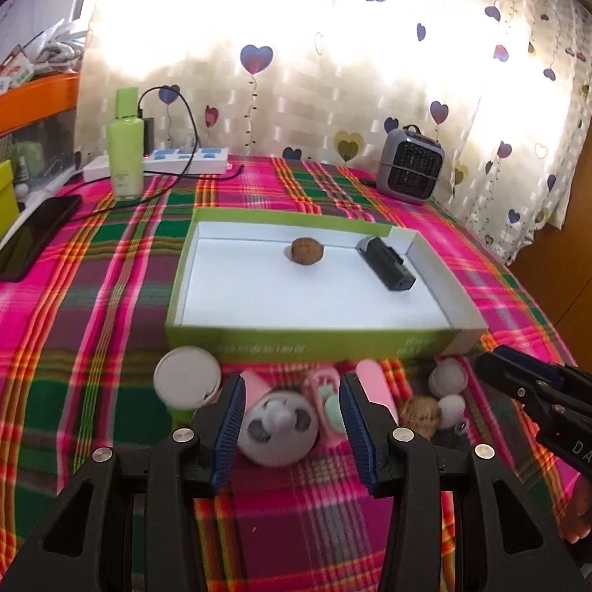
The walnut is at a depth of 242 mm.
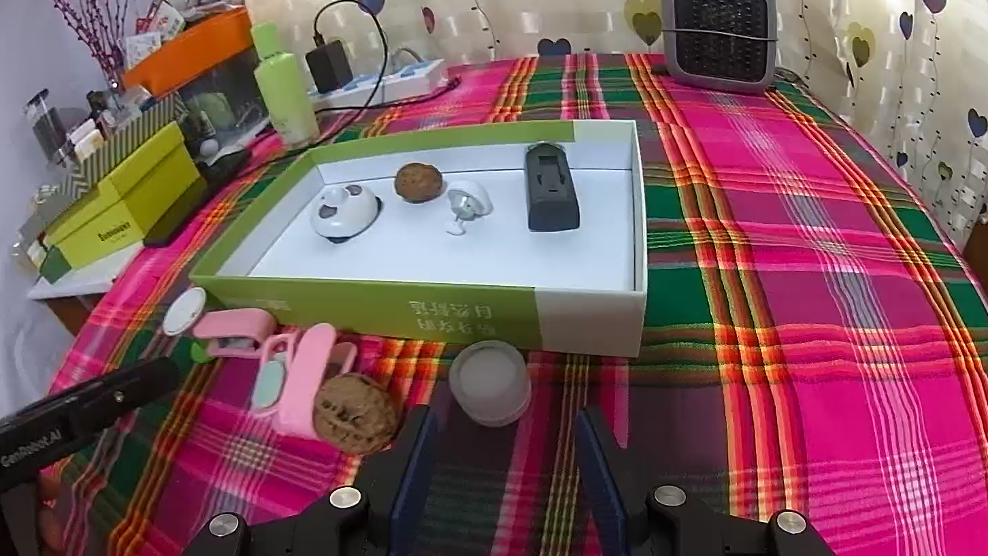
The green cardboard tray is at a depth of 156 mm.
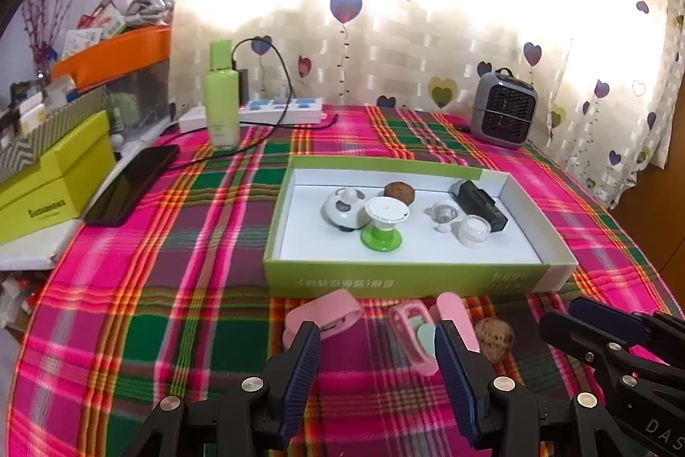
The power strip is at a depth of 400 mm.
